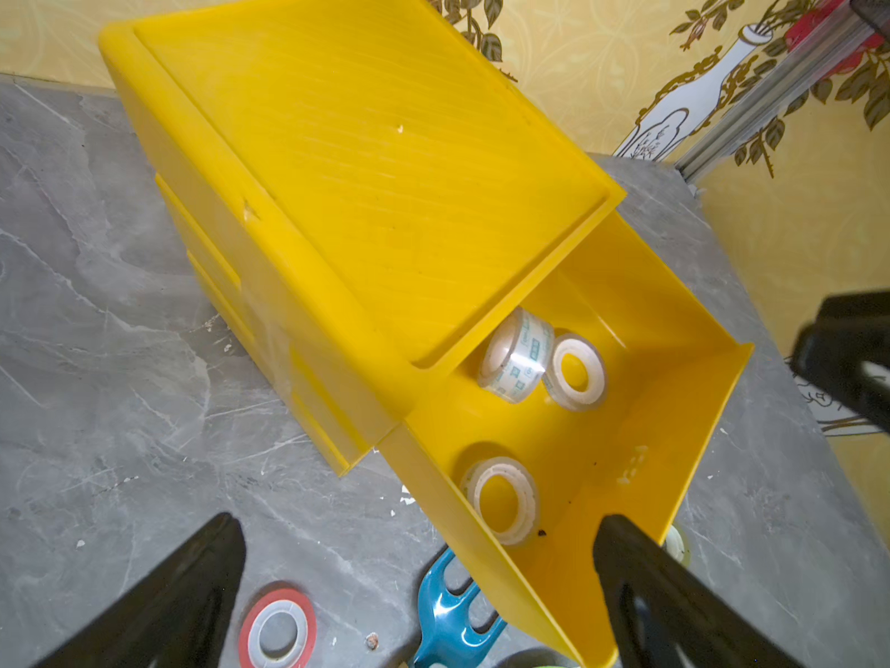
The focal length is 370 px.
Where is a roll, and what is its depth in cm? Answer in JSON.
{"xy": [520, 344], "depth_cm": 19.4}
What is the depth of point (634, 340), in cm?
26.0
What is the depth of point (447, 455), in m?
0.204
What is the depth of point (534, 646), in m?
0.310
